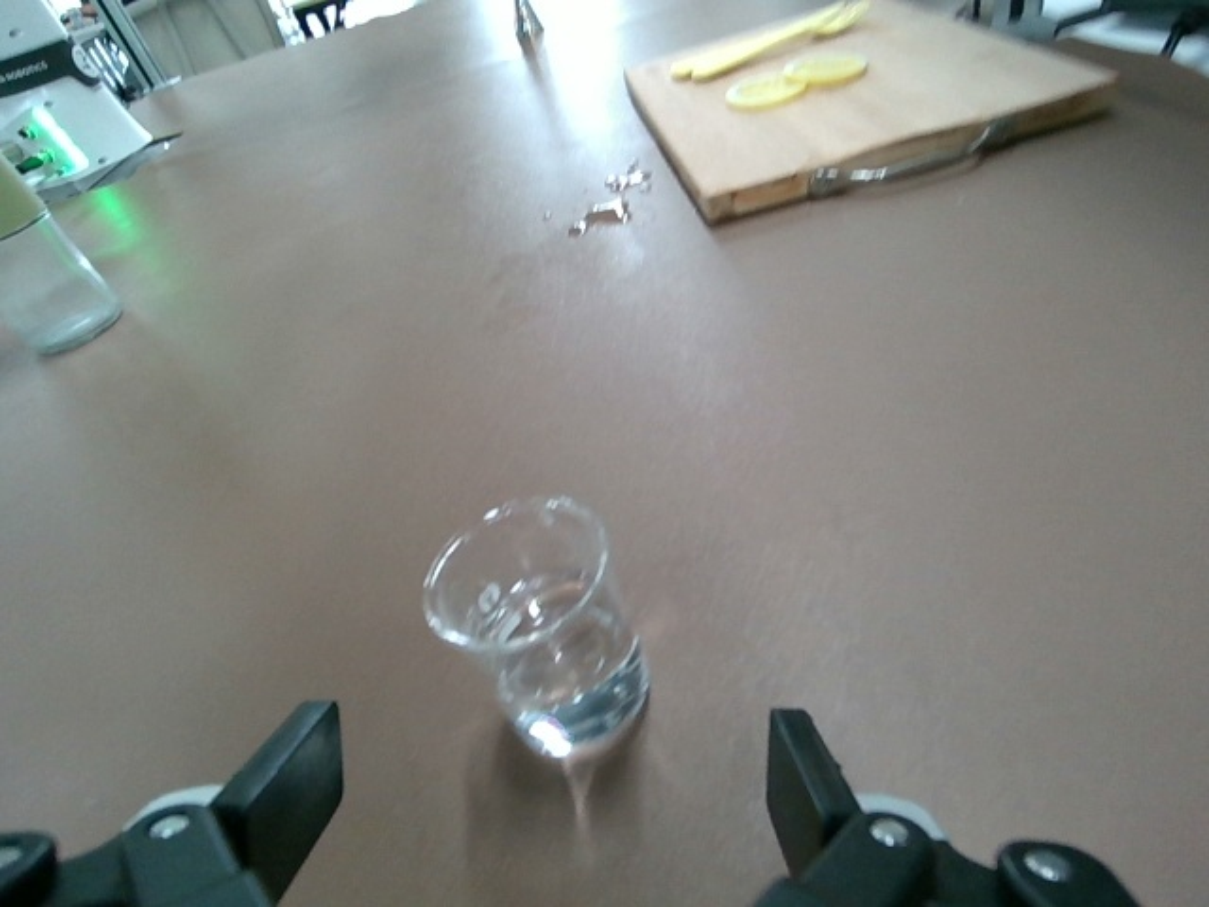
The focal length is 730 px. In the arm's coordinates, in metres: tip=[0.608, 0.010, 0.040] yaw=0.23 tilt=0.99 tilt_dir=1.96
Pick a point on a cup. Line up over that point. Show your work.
Cup: at (522, 596)
Spot straight below the gripper: (609, 806)
Gap right in the image: about -0.017 m
Gap up in the image: about 0.049 m
Image right, in the arm's axes = (cos(yaw), sin(yaw)) = (cos(0.23), sin(0.23)) = (0.974, 0.228)
Image up, in the arm's axes = (-sin(yaw), cos(yaw)) = (-0.228, 0.974)
Move = gap right * image right + gap up * image up = -0.017 * (0.974, 0.228) + 0.049 * (-0.228, 0.974) = (-0.028, 0.044) m
New position = tip + move = (0.608, 0.010) + (-0.028, 0.044) = (0.580, 0.054) m
Length of the move = sqrt((-0.028)^2 + 0.044^2) = 0.052 m
Lined up before the move (within 0.02 m)? 0.052 >= 0.02, so no
